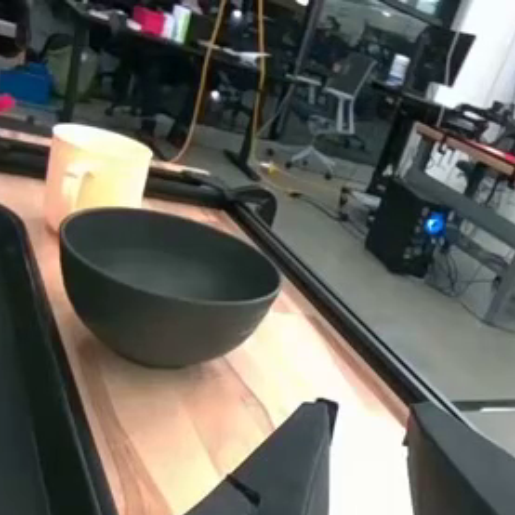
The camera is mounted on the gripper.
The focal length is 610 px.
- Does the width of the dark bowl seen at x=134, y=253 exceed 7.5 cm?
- yep
